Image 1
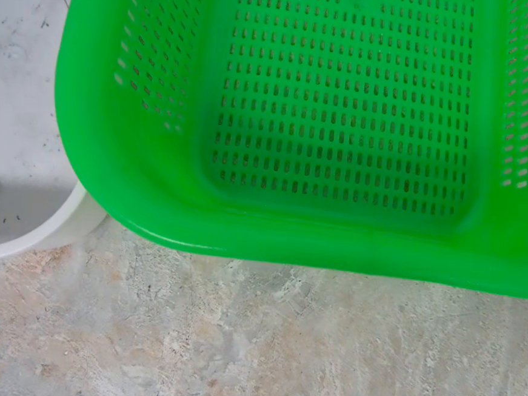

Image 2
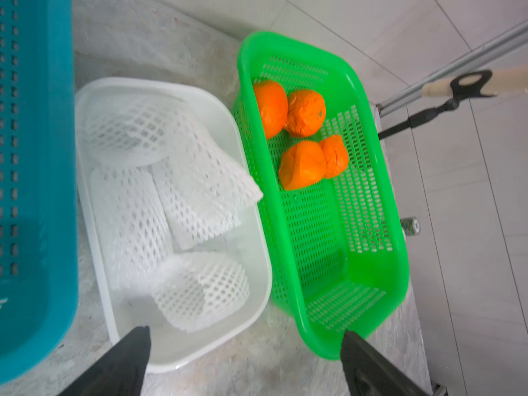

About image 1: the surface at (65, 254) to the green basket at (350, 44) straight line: 221 mm
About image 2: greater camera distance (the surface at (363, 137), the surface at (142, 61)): The surface at (363, 137)
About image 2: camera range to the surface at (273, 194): 240 mm
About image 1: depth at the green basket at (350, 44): 279 mm
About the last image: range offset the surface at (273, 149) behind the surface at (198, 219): 153 mm
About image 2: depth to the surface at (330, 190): 442 mm
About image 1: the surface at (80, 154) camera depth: 172 mm
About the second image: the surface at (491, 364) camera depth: 527 mm
